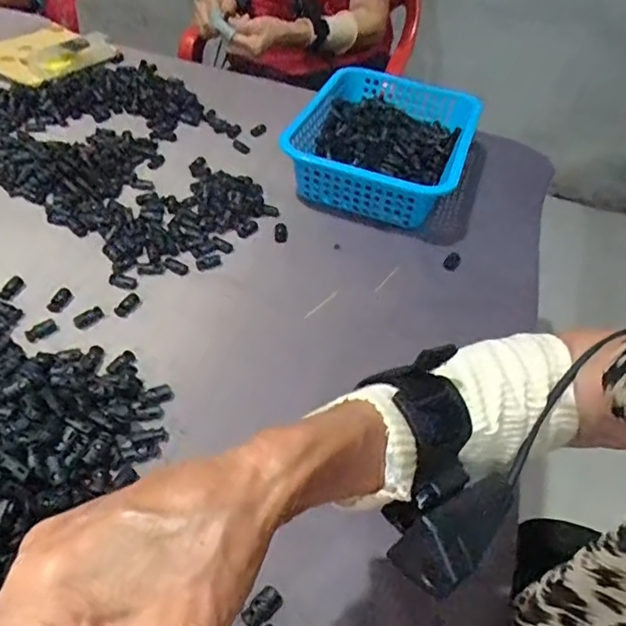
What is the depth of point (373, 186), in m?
0.711
